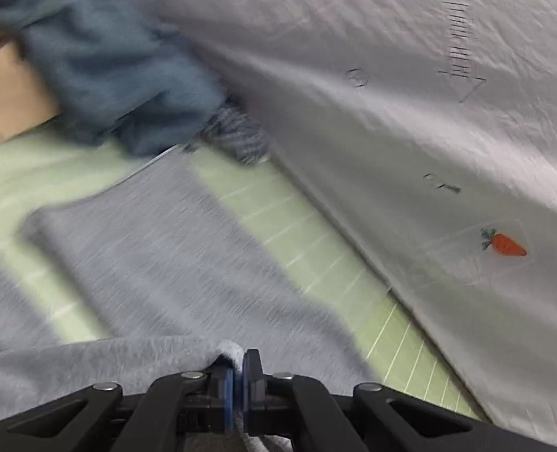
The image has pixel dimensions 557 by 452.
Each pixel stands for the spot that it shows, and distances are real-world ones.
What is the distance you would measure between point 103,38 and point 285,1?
274 mm

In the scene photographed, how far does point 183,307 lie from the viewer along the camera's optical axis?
342 millimetres

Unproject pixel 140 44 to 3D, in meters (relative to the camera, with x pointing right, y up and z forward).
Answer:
(-0.157, 0.219, 0.414)

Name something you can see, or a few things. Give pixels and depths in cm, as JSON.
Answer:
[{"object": "grey carrot-print sheet", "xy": [453, 89], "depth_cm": 47.3}, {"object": "light grey garment", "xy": [155, 281], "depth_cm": 34.1}]

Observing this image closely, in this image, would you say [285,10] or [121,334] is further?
[285,10]

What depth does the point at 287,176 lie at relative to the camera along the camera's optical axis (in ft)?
2.015

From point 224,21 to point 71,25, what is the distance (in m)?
0.270

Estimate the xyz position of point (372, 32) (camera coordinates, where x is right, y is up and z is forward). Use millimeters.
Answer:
(131, 264, 483)

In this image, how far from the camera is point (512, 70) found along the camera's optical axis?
426 millimetres

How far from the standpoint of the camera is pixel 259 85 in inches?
22.51

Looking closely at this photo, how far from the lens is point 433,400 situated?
0.498 m

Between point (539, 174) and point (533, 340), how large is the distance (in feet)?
0.796

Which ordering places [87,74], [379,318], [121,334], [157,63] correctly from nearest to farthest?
1. [121,334]
2. [87,74]
3. [157,63]
4. [379,318]

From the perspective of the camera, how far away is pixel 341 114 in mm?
524

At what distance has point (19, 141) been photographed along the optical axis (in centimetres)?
33.3

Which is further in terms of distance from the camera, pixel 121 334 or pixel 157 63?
pixel 157 63

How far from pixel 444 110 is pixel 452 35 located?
0.105 metres

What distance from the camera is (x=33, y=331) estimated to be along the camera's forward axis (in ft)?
0.753
